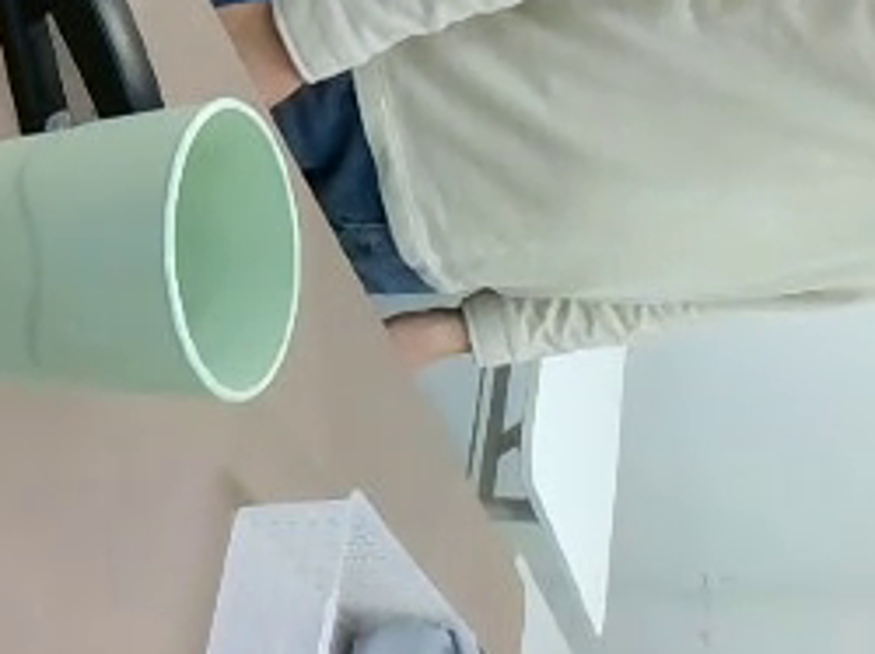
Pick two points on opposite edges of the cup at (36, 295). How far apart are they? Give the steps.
Real size ≈ 7.3 cm
Opposite edges: (36, 134), (36, 382)
Size in pixels = 382 - 134 = 248 px
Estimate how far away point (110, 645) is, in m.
0.587
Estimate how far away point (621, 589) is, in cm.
433.6
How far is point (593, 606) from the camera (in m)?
1.873
